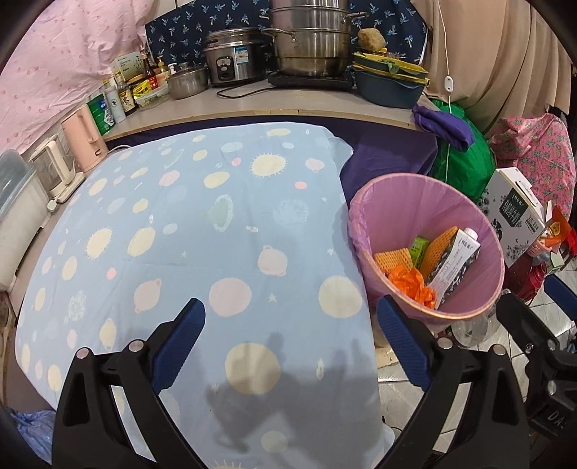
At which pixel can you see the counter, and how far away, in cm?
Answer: (289, 105), 51cm
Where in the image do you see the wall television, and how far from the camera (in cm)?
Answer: I can't answer that: there isn't a wall television in the photo.
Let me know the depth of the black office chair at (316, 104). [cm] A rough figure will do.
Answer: I'd need a view that shows the black office chair, and this one doesn't.
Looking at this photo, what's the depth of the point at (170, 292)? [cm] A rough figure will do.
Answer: The camera is 23cm from the point at (170, 292).
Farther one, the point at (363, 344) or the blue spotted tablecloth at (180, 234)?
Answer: I think the blue spotted tablecloth at (180, 234).
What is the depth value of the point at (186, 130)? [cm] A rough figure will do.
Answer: The depth is 55cm.
